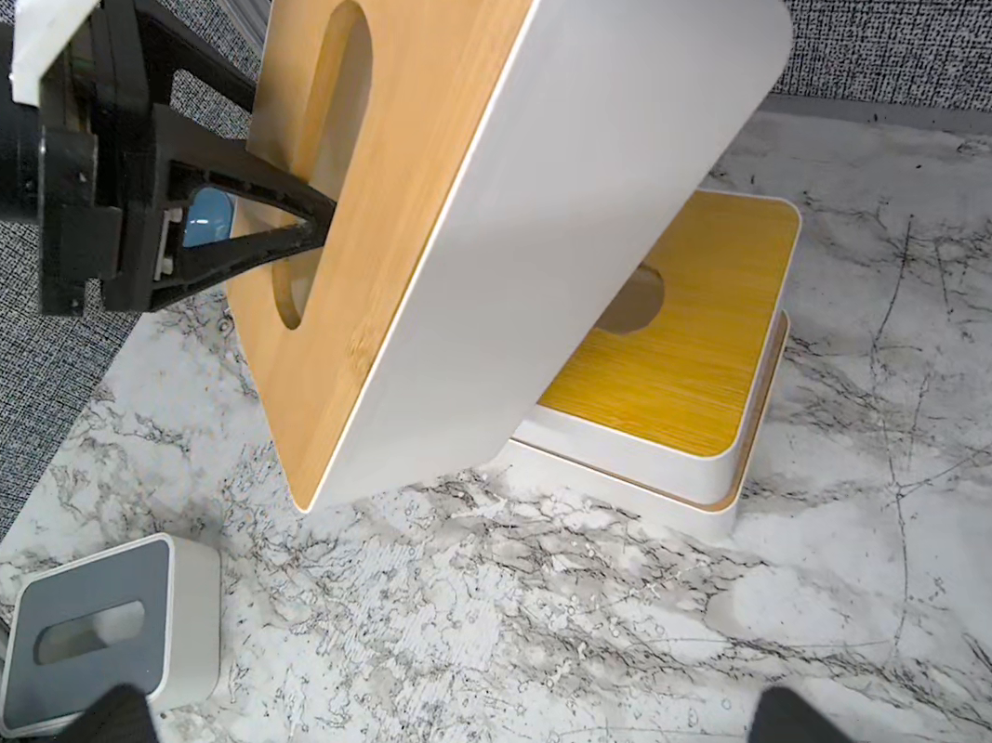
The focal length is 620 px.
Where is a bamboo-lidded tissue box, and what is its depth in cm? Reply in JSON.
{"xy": [522, 49], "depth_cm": 12.8}
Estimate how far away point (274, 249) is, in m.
0.22
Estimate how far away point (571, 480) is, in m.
0.48
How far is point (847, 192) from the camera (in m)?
0.49
